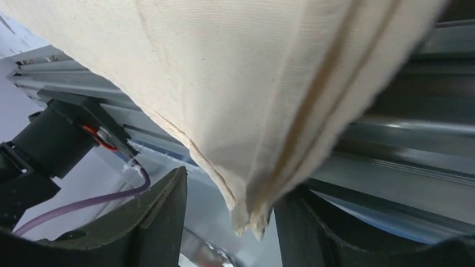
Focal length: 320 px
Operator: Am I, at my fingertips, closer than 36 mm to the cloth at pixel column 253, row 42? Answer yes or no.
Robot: No
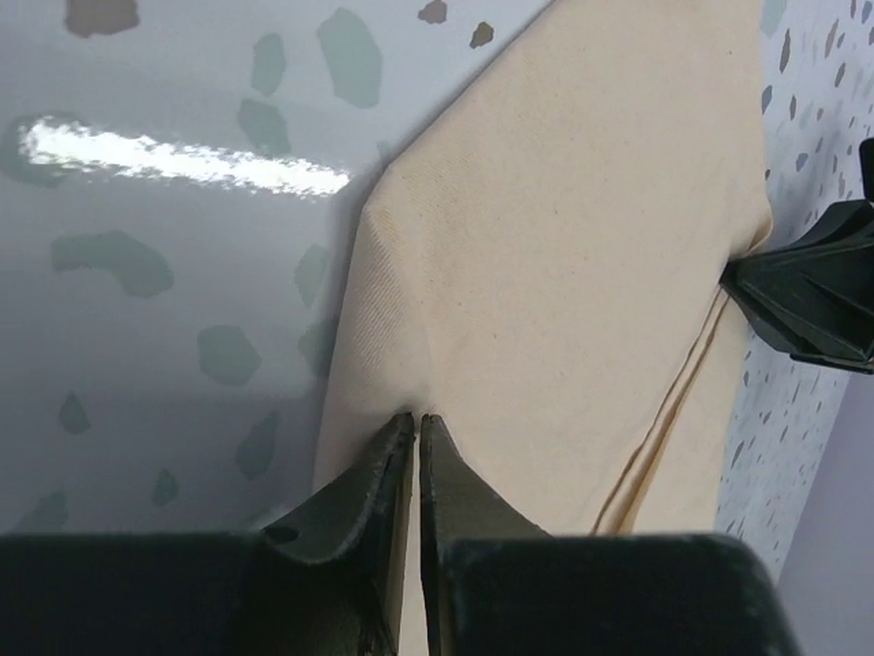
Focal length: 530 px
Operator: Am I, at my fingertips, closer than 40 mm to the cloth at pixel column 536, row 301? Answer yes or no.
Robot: No
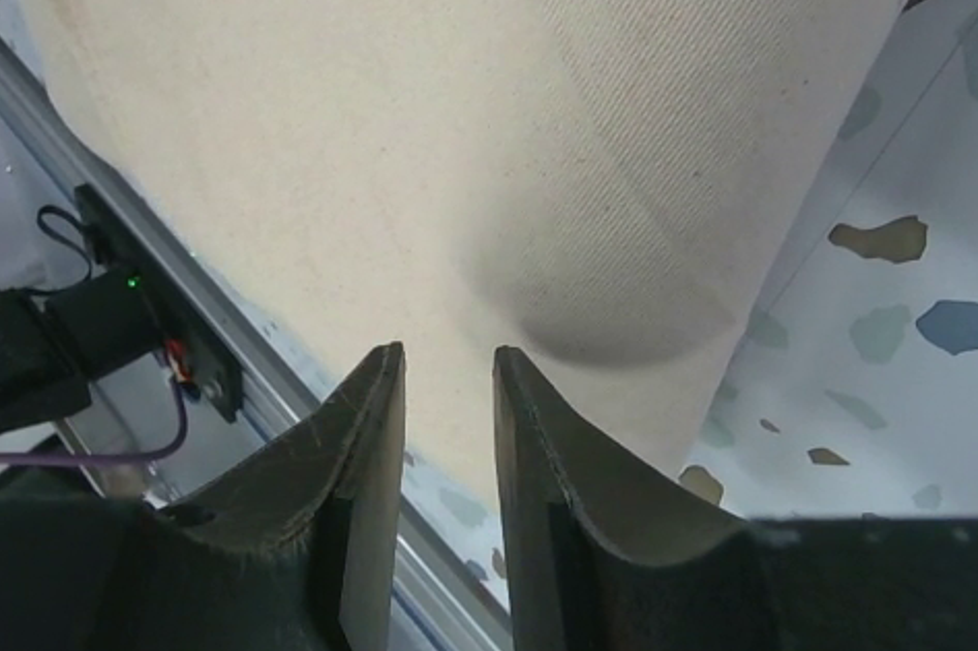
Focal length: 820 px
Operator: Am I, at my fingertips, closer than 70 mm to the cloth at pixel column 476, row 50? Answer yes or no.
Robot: Yes
